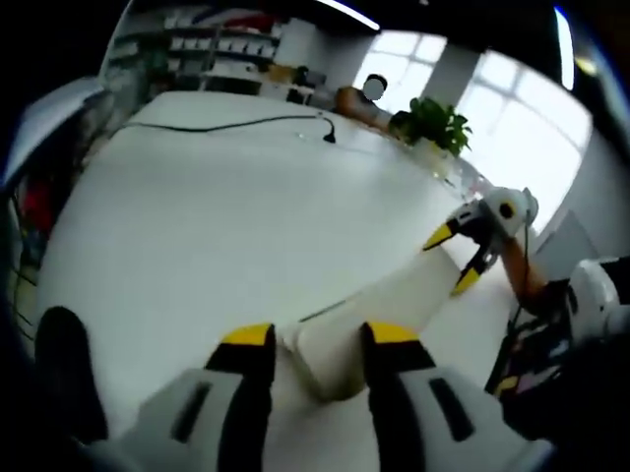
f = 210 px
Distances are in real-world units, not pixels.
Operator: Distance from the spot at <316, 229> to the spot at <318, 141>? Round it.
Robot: I'd say 0.35 m.
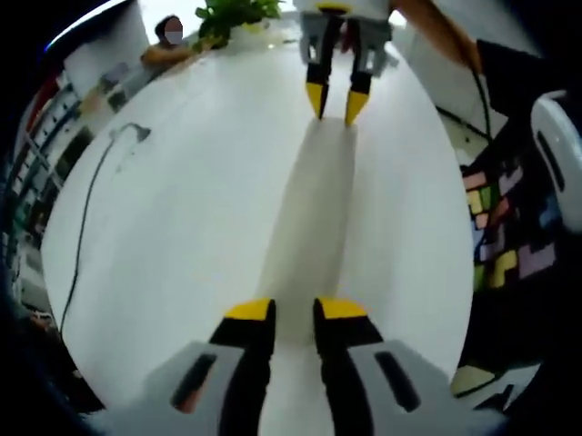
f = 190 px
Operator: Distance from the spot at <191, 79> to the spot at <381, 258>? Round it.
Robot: I'd say 0.70 m.
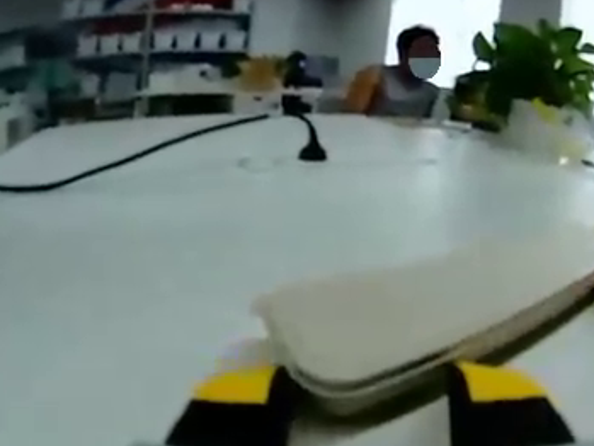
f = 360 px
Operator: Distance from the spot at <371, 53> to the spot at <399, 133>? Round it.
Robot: I'd say 3.94 m.
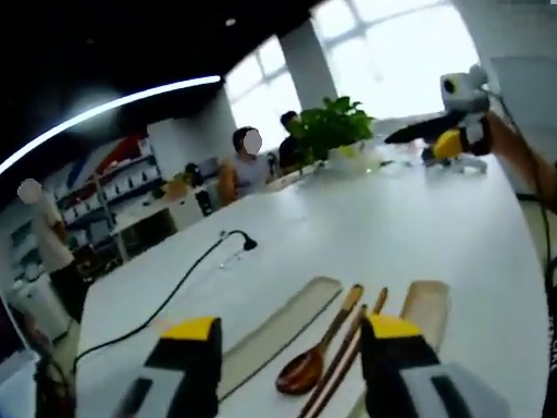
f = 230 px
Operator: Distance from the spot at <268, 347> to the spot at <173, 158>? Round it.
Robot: I'd say 5.19 m.
